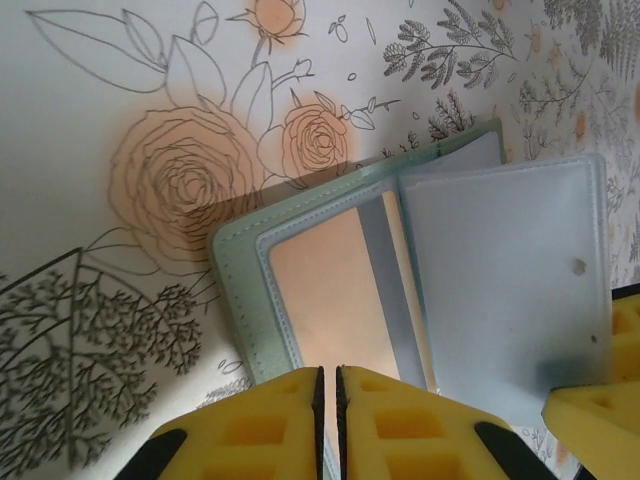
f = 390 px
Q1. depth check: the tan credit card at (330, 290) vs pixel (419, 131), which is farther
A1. Pixel (419, 131), it's more distant.

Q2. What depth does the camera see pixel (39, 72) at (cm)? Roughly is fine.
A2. 7 centimeters or so.

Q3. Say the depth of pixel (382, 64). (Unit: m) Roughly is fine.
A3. The depth is 0.14 meters.

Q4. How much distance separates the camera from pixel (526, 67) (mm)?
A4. Looks like 213 millimeters.

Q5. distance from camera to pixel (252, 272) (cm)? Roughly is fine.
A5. 10 centimeters from the camera.

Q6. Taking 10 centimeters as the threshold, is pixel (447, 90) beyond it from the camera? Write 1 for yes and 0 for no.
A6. 1

